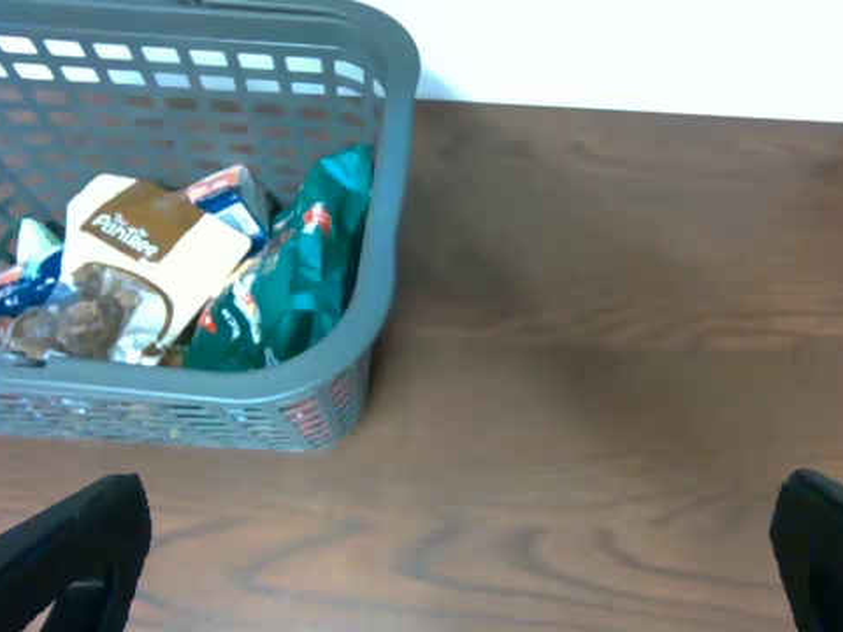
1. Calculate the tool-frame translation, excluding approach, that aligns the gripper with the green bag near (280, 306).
left by 12.8 centimetres, down by 8.3 centimetres
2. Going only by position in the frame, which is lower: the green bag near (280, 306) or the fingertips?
the fingertips
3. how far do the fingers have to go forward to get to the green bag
27.8 centimetres
